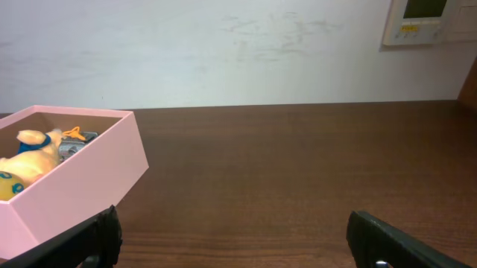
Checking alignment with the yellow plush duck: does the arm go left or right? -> left
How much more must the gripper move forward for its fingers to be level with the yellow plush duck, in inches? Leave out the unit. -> 8.3
